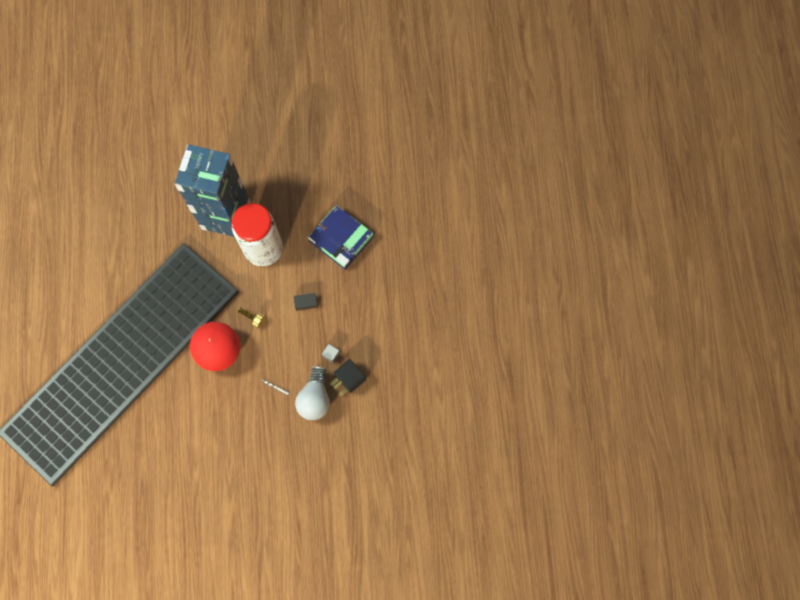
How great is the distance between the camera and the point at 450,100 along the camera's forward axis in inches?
72.97

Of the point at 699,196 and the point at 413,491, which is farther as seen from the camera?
the point at 699,196

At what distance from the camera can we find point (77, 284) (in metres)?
1.772

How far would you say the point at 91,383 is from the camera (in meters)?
1.710

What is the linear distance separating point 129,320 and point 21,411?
0.226 m

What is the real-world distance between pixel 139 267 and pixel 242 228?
241 millimetres

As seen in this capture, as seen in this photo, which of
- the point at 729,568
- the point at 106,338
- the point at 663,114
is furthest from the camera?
the point at 663,114

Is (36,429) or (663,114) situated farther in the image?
(663,114)

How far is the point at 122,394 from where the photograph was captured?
170.1 centimetres

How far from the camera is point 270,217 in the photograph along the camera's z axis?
5.433 feet

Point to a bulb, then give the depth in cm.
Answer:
[313, 396], 165.6 cm

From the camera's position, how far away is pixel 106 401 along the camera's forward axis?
1.698 m

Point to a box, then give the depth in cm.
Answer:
(340,237), 175.9 cm

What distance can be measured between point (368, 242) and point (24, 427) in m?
0.641

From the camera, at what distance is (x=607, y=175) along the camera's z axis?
1.808 metres

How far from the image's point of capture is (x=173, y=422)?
1703 millimetres

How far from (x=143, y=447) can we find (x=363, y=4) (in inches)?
34.87

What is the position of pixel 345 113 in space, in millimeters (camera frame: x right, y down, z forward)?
(-97, -332, 1851)

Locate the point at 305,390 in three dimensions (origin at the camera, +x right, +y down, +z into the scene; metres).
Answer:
(-0.152, 0.145, 1.667)
